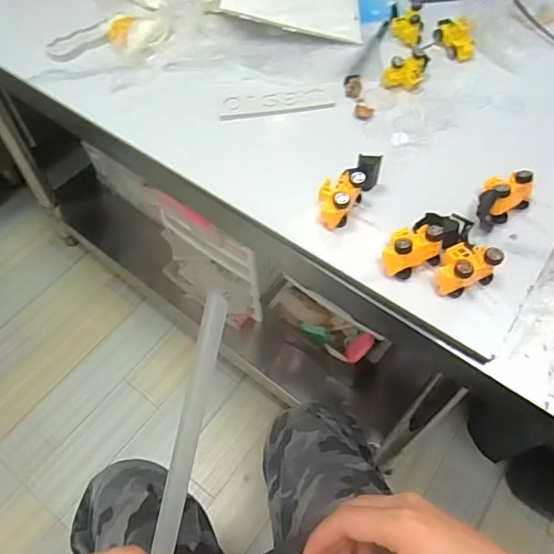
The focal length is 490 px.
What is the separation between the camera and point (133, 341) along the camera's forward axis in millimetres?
1231

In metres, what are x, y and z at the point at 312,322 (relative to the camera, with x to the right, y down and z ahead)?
(0.072, 0.092, 0.995)

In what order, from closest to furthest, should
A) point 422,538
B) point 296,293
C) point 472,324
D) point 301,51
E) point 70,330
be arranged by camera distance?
point 422,538
point 472,324
point 301,51
point 296,293
point 70,330

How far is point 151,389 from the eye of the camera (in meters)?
1.176

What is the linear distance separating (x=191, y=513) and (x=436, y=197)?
49.2 centimetres

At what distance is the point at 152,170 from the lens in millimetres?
536

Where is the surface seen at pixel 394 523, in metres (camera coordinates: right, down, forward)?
(0.077, 0.162, 0.328)

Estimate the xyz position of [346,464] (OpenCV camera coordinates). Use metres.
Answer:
(0.092, 0.249, 0.659)

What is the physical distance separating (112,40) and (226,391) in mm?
815

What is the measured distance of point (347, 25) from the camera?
63.1 centimetres

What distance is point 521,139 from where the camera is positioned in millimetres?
537

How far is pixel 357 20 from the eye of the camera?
2.109 feet

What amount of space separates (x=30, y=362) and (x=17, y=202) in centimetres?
49.4

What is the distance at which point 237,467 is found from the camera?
42.82 inches

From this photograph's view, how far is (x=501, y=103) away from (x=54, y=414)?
1097mm

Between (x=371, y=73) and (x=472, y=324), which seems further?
(x=371, y=73)

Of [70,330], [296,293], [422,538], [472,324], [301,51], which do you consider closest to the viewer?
[422,538]

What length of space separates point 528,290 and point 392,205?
14.4 centimetres

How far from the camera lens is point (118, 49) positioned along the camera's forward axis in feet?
1.936

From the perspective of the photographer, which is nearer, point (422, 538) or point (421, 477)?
point (422, 538)

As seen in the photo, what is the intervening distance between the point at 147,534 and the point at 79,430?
62.3 centimetres

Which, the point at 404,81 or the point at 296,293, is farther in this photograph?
the point at 296,293

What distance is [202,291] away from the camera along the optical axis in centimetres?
109.4
